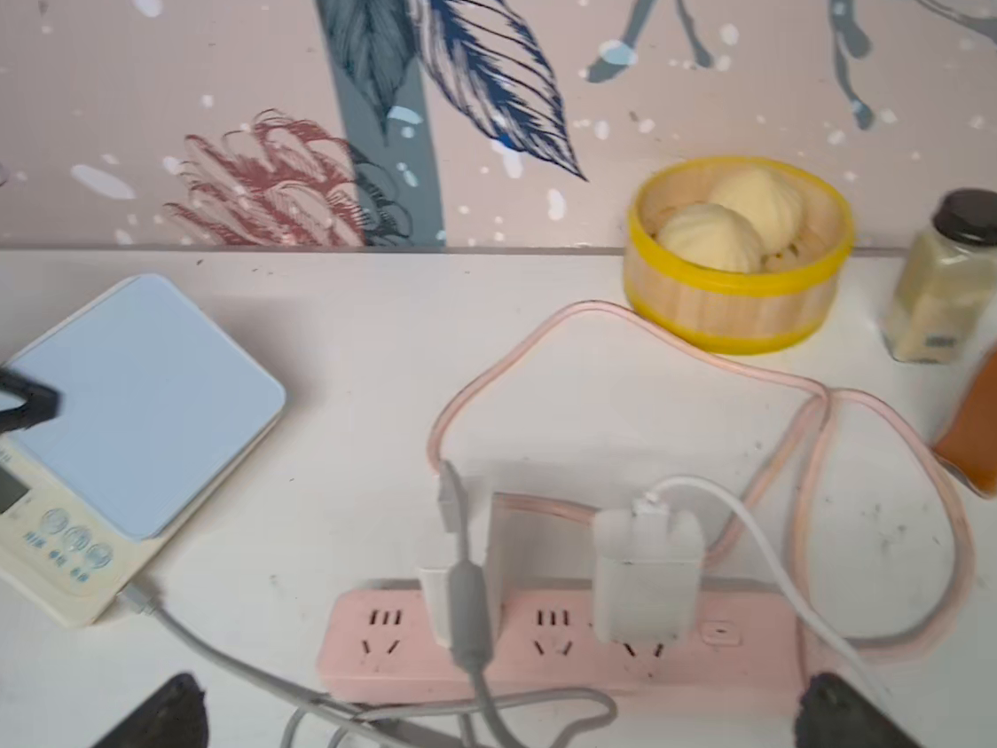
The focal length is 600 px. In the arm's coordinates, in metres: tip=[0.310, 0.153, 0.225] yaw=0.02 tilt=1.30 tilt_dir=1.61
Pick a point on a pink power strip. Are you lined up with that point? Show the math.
Pink power strip: at (564, 654)
Spot straight below the gripper: below the image
Offset right in the image ≈ 0.016 m
Offset up in the image ≈ 0.085 m
Image right, in the arm's axes = (cos(yaw), sin(yaw)) = (cos(0.02), sin(0.02)) = (1.000, 0.020)
Image up, in the arm's axes = (-sin(yaw), cos(yaw)) = (-0.020, 1.000)
Move = offset right * image right + offset up * image up = 0.016 * (1.000, 0.020) + 0.085 * (-0.020, 1.000) = (0.014, 0.085) m
New position = tip + move = (0.310, 0.153) + (0.014, 0.085) = (0.324, 0.238) m
Length of the move = sqrt(0.014^2 + 0.085^2) = 0.086 m
Lined up (within 0.02 m)? 0.086 >= 0.02, so no
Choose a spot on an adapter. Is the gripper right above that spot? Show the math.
Adapter: at (438, 603)
Spot straight below the gripper: below the image
Offset right in the image ≈ -0.038 m
Offset up in the image ≈ 0.091 m
Image right, in the arm's axes = (cos(yaw), sin(yaw)) = (cos(0.02), sin(0.02)) = (1.000, 0.020)
Image up, in the arm's axes = (-sin(yaw), cos(yaw)) = (-0.020, 1.000)
Move = offset right * image right + offset up * image up = -0.038 * (1.000, 0.020) + 0.091 * (-0.020, 1.000) = (-0.040, 0.090) m
New position = tip + move = (0.310, 0.153) + (-0.040, 0.090) = (0.270, 0.243) m
Length of the move = sqrt((-0.040)^2 + 0.090^2) = 0.098 m
Lined up (within 0.02 m)? 0.098 >= 0.02, so no
